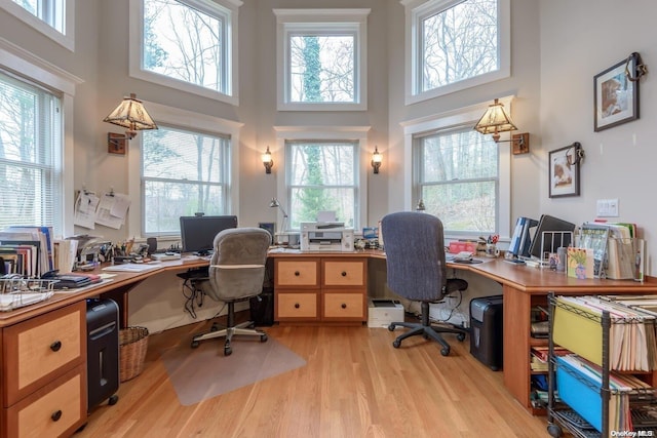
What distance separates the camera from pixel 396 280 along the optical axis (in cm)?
252

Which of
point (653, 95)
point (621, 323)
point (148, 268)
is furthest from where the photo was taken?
point (148, 268)

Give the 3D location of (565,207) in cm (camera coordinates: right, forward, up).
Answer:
(188, 230, 9)

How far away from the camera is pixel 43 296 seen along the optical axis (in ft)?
4.37

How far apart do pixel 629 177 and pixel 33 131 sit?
4.02 metres

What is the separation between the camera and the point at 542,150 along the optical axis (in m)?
2.52

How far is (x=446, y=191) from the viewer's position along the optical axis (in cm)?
319

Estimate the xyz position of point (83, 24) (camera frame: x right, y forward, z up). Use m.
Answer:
(-2.04, 2.41, 1.63)

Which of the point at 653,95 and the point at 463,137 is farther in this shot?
the point at 463,137

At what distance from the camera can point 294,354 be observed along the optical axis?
235 cm

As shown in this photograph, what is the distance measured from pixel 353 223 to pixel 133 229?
90.9 inches

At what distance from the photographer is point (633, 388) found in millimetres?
1260

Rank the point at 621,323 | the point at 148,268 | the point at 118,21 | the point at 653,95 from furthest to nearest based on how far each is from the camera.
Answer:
the point at 118,21 → the point at 148,268 → the point at 653,95 → the point at 621,323

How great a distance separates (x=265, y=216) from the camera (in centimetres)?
351

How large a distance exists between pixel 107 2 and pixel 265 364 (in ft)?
11.3

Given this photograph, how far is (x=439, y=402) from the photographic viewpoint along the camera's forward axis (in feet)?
5.75

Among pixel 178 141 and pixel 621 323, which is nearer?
pixel 621 323

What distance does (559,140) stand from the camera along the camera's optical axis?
235 cm

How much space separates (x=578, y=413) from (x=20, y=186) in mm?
3625

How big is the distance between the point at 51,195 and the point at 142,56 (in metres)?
1.54

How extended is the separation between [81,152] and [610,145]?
3952mm

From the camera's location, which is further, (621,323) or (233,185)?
(233,185)

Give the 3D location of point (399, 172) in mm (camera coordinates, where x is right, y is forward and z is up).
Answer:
(844, 3420, 547)
